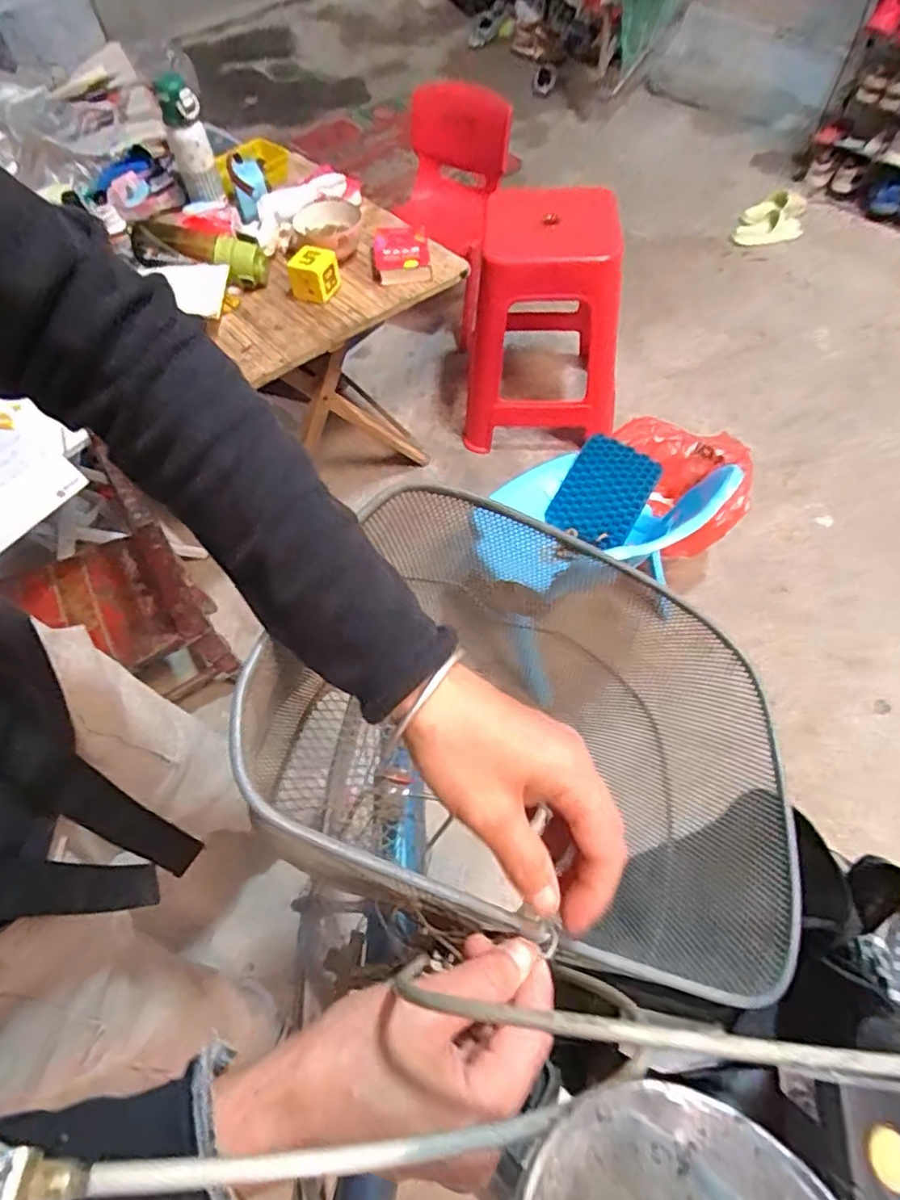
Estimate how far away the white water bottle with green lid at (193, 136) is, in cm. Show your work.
Endpoints: (168, 71), (207, 202)
Physical size ≈ 24.5 cm
Size in pixels = √((207 − 168)² + (202 − 71)²) = 137 px
Focal length ≈ 620 px
Distance = focal length × physical size / size in pixels = 620 × 24.5 / 137 = 110.9 cm
